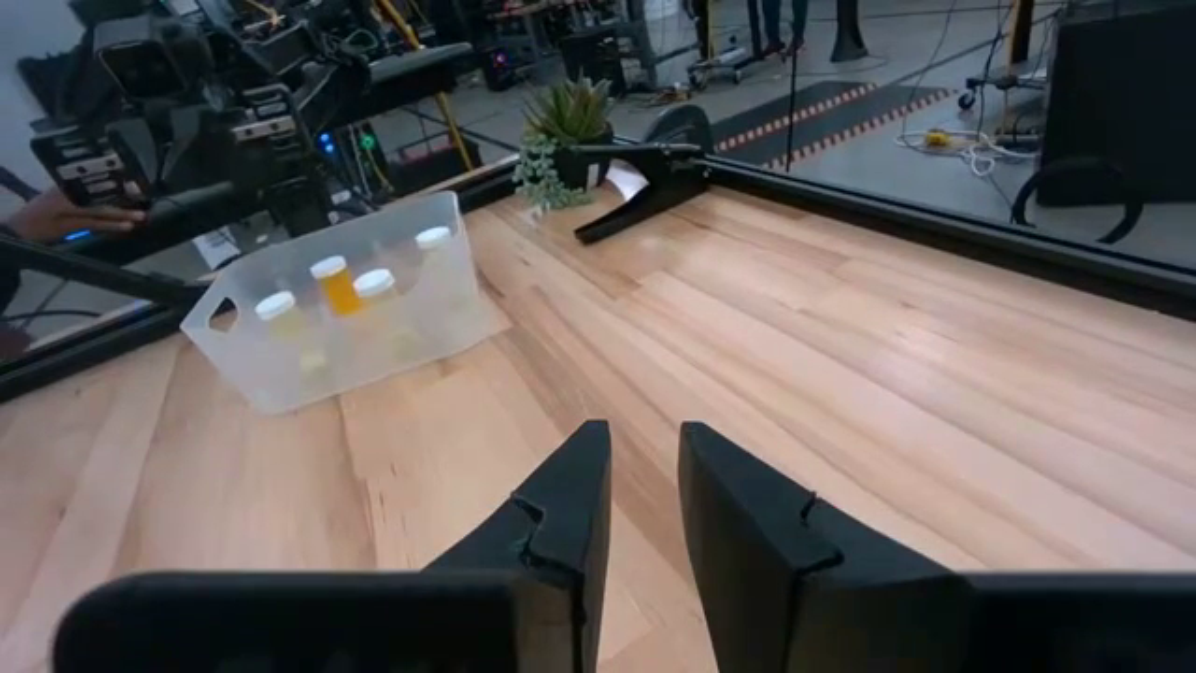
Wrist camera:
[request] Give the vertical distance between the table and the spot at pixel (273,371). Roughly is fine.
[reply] ~3 centimeters
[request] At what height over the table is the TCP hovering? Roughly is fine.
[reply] ~14 centimeters
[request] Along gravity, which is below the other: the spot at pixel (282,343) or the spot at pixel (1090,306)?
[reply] The spot at pixel (1090,306)
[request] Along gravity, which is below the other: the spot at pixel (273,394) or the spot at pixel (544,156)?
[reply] The spot at pixel (273,394)
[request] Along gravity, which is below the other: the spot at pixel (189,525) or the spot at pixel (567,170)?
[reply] The spot at pixel (189,525)
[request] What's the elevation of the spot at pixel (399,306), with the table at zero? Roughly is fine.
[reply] ~5 centimeters
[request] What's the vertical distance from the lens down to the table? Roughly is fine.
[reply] ~22 centimeters
